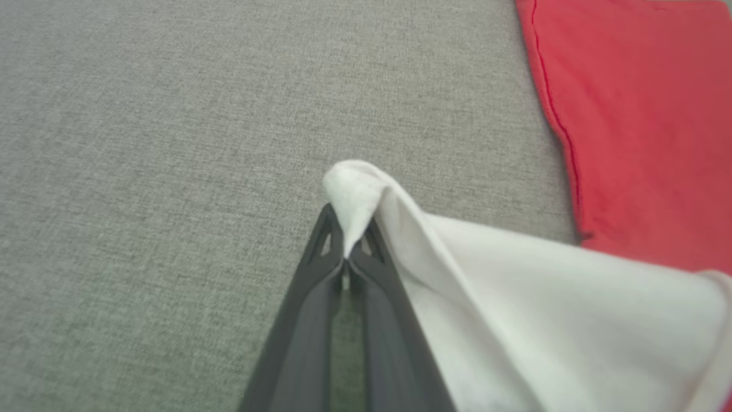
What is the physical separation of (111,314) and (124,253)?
2.0 cm

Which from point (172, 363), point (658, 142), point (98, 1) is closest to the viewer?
point (172, 363)

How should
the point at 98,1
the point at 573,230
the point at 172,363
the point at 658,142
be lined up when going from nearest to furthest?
the point at 172,363 < the point at 573,230 < the point at 658,142 < the point at 98,1

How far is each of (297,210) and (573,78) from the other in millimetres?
152

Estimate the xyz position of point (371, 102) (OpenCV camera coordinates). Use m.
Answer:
(0.003, -0.048, 0.155)

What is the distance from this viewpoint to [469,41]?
0.194 meters

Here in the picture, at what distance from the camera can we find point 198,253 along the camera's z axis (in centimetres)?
10.9

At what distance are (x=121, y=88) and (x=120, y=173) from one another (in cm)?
5.4

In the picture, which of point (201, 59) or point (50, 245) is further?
point (201, 59)

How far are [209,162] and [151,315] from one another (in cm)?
5.9

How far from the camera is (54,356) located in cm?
8.9

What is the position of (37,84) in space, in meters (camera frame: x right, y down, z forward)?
(-0.159, -0.059, 0.144)

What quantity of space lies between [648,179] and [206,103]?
0.612 ft

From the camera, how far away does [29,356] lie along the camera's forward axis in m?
0.088

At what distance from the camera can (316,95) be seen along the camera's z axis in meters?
0.154

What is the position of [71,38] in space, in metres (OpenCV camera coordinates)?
(-0.164, -0.093, 0.167)

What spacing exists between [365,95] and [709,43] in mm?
235

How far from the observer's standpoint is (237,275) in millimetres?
107

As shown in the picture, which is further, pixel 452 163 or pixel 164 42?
pixel 164 42

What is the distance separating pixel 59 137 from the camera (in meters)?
0.128

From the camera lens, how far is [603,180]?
13.9 cm

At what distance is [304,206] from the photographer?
122mm

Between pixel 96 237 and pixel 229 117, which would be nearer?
pixel 96 237
